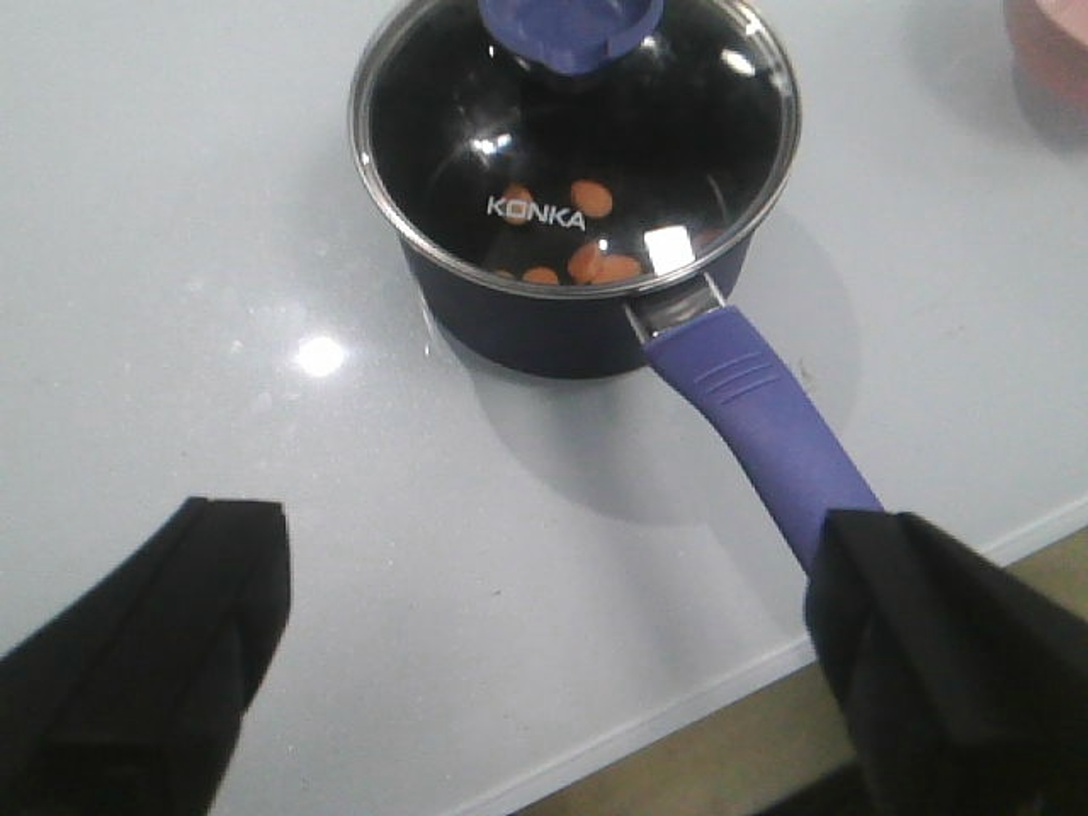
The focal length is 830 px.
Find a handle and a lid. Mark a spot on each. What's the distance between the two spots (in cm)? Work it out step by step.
Handle: pixel (711, 357), depth ~ 27.9 cm
Lid: pixel (541, 182), depth ~ 36.2 cm
Difference across the image ~ 9.6 cm
Depth difference = 36.2 - 27.9 = 8.3 cm
Total distance = sqrt(difference across the image**2 + depth difference**2) = sqrt(9.6**2 + 8.3**2) = 12.7 cm
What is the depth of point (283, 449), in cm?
36.4
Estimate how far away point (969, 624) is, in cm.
8.2
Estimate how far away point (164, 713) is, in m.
0.070
